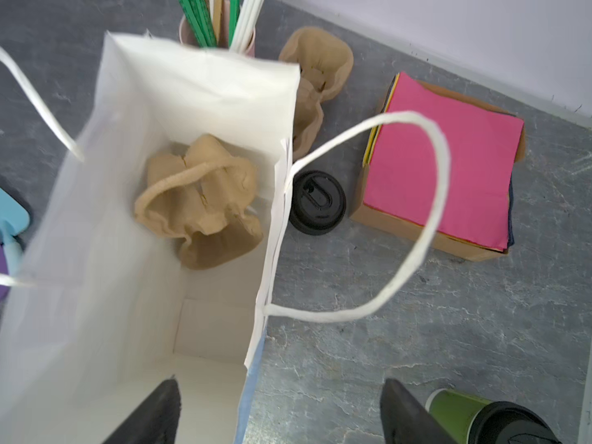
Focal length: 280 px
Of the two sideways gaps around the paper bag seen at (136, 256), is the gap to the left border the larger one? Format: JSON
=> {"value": "no"}
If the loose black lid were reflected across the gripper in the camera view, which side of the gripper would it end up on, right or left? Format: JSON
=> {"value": "left"}
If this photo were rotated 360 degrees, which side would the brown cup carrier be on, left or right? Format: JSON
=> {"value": "left"}
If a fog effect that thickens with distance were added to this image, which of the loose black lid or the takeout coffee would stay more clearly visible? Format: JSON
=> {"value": "the takeout coffee"}
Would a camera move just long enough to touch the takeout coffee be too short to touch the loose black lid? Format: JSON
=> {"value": "yes"}
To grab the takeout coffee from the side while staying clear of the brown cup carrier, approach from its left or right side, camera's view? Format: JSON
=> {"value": "right"}
